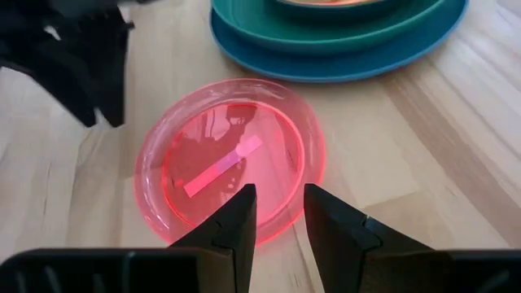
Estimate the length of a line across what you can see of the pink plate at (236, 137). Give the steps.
Real size ~ 16.5 cm
Edge pixels: (137, 160), (324, 162)
Apparent size = sqrt((324 - 137)**2 + (162 - 160)**2) = 187 px
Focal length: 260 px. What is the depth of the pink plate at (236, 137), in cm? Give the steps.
Depth = focal length * real size / apparent size = 260 * 16.5 / 187 = 22.9 cm
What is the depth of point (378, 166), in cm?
19.5
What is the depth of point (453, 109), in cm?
20.7
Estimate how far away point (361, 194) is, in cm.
18.7
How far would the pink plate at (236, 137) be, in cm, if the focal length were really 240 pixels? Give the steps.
Depth = focal length * real size / apparent size = 240 * 16.5 / 187 = 21.2 cm
